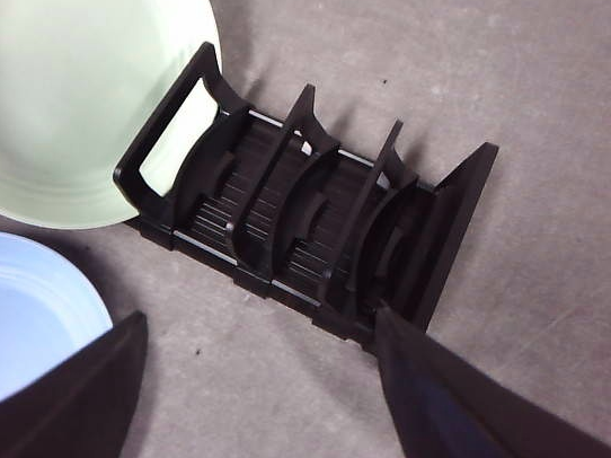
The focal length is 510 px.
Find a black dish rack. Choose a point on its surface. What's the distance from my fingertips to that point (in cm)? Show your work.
Where the fingertips would meet: pixel (263, 326), depth ≈ 12.3 cm
Black dish rack: pixel (324, 229), depth ≈ 33.3 cm
Forward = object depth - fingertip depth = 33.3 - 12.3 = 21.0 cm
Right of the fingertips ≈ 4.2 cm
Down from the fingertips ≈ -1.3 cm
Total distance = √(forward² + right² + down²) = √(21.0² + 4.2² + (-1.3)²) = 21.5 cm
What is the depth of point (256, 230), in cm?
33.1
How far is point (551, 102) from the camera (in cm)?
37.8
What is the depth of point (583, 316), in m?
0.32
